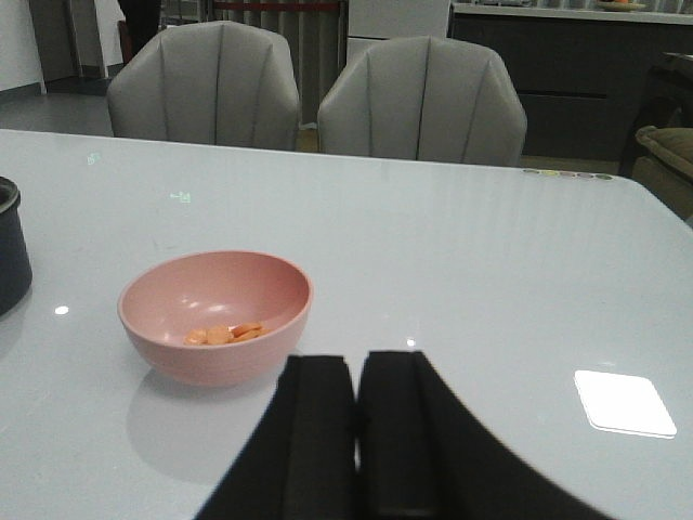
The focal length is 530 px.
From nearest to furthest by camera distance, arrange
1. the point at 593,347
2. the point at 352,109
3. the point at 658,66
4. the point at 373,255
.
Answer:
1. the point at 593,347
2. the point at 373,255
3. the point at 352,109
4. the point at 658,66

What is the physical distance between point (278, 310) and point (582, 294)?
0.300m

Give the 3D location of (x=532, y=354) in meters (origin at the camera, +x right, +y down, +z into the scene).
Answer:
(0.151, 0.086, 0.429)

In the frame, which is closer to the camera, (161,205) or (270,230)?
(270,230)

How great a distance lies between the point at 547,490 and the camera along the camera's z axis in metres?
0.073

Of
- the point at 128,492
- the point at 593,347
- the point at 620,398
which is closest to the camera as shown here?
the point at 128,492

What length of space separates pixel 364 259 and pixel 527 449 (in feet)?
0.892

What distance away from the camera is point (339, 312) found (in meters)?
0.473

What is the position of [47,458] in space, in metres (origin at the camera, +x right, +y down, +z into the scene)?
(-0.175, 0.124, 0.317)

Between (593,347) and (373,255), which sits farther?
(373,255)

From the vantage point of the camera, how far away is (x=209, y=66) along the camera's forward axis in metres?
1.398

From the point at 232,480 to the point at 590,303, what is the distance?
49.3 cm

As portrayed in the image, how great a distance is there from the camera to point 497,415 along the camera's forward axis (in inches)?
14.40

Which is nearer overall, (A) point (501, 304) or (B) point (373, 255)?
(A) point (501, 304)

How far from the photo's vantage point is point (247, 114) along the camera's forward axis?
1380mm

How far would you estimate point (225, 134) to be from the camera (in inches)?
56.06

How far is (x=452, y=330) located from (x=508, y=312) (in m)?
0.066

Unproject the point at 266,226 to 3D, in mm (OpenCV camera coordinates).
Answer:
(-91, -25, 633)

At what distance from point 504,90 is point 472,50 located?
14.6 centimetres

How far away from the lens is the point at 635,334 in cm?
46.2

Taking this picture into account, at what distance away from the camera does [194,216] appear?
2.145 ft

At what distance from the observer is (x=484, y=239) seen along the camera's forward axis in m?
0.626

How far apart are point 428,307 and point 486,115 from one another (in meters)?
0.864
